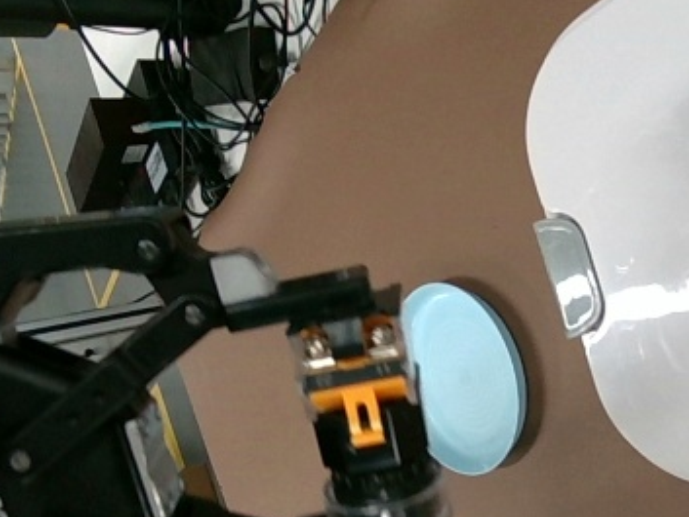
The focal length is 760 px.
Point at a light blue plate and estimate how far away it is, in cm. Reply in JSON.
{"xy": [471, 377], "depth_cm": 71.0}
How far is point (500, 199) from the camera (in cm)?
64.7
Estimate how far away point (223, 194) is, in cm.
108.0
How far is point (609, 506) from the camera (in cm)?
61.5
